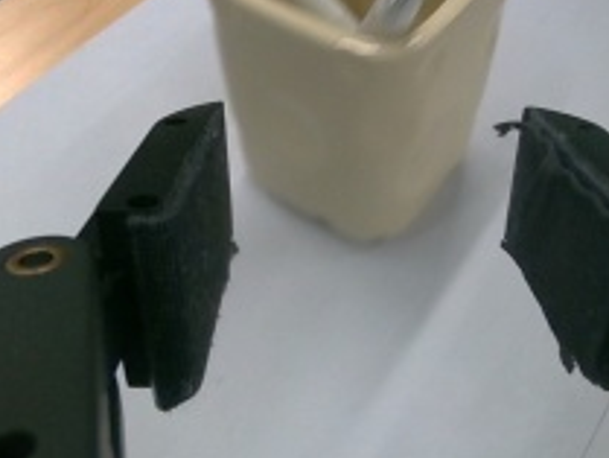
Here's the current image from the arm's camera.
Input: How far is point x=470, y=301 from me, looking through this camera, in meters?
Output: 0.25 m
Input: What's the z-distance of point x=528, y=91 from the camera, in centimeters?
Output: 30 cm
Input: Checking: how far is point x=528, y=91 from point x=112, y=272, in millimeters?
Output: 266 mm
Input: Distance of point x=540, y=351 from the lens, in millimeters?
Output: 233 mm
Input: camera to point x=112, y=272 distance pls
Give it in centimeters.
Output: 9 cm
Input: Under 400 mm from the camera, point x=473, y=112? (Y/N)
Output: Y
